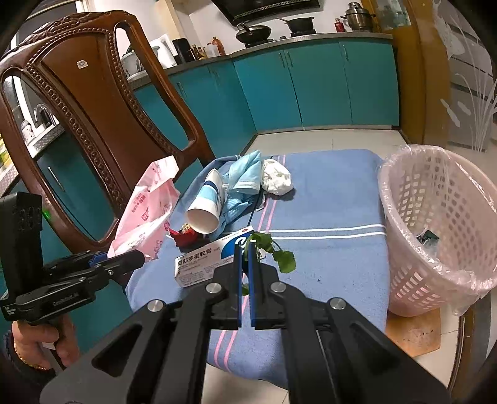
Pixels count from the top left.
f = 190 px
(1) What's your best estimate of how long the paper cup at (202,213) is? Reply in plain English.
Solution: 87 millimetres end to end.
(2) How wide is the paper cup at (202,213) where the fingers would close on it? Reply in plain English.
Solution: roughly 42 millimetres
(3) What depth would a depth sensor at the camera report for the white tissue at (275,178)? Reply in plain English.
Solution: 320 millimetres from the camera.
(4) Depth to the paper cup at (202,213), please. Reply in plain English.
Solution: About 275 millimetres from the camera.
